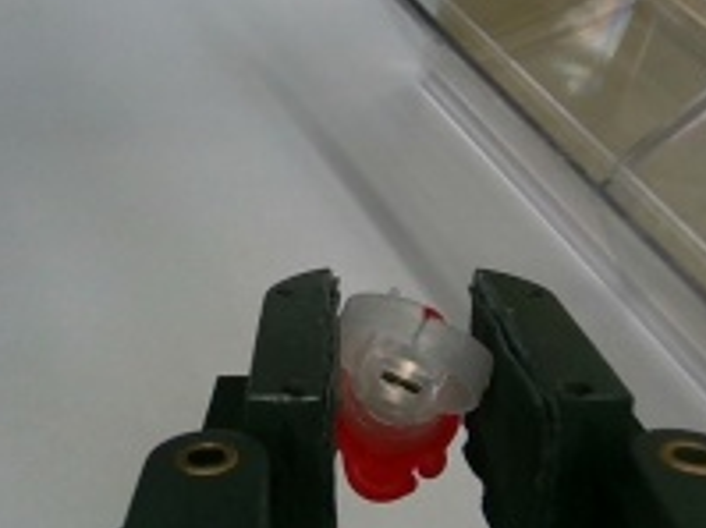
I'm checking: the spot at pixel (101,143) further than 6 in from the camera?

Yes

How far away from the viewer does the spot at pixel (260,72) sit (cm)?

32.6 cm

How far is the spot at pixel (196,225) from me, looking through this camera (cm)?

27.7 cm

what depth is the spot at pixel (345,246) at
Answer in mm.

273 mm

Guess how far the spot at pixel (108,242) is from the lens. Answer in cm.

27.1 cm

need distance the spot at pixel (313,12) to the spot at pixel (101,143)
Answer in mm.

117 mm

